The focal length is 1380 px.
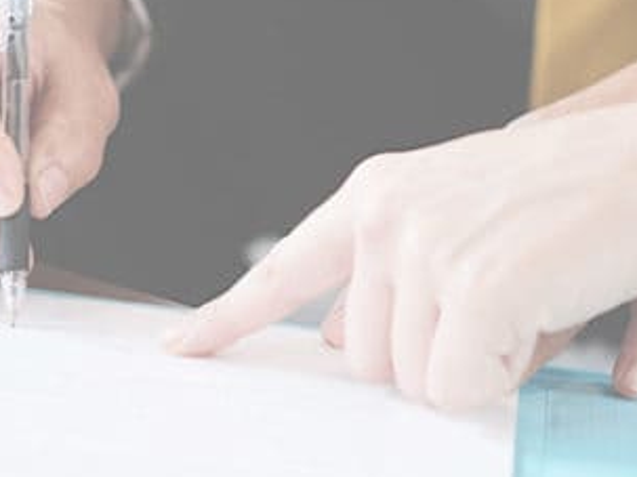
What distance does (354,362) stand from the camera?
1.98ft

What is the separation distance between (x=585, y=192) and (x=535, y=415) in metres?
0.10

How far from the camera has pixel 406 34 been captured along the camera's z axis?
1126 millimetres

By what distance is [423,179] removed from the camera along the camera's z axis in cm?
58

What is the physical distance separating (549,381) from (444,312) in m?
0.11

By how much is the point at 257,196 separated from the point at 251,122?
0.07 m

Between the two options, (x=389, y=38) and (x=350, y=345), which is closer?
(x=350, y=345)

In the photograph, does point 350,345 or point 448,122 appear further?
point 448,122

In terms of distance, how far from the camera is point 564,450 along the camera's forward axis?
1.85 feet

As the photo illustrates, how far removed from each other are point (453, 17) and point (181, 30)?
8.9 inches

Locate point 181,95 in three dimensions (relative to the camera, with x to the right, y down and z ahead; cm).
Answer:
(-11, -12, 112)

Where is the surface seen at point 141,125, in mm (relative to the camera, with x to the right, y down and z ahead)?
(-138, -89, 1076)

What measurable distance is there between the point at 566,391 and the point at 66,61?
32 cm

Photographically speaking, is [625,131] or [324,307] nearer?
[625,131]

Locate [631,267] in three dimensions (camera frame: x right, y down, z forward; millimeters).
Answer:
(129, 12, 578)

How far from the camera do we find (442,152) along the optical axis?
603 mm

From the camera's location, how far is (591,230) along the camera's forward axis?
57 centimetres

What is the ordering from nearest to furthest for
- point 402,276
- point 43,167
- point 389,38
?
point 402,276
point 43,167
point 389,38

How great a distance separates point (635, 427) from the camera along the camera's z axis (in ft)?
1.95

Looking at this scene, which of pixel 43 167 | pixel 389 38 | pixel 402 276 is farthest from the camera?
pixel 389 38

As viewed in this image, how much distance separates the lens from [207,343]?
61 cm

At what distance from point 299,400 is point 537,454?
0.10 m

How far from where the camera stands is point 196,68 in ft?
3.66
